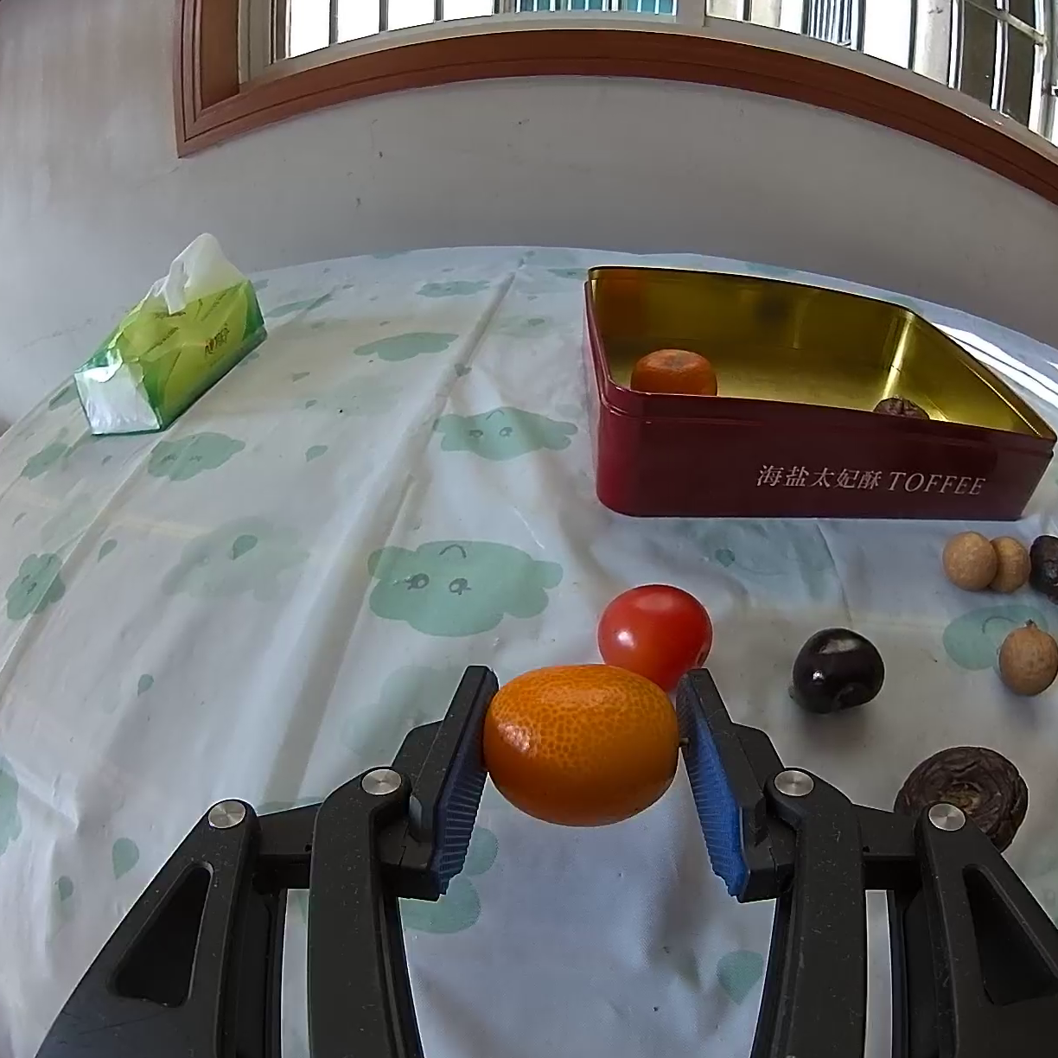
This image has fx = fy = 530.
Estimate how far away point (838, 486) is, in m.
0.197
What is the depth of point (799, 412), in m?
0.174
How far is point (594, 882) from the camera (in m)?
0.109
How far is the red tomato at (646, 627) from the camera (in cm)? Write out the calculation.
Actual size ≈ 3.0 cm
Edges: (605, 608), (706, 656)
Size in the image = √((706 - 605)² + (656 - 608)²) = 112 px
Depth = focal length · actual size / size in the image = 530 · 3.0 / 112 = 14.2 cm
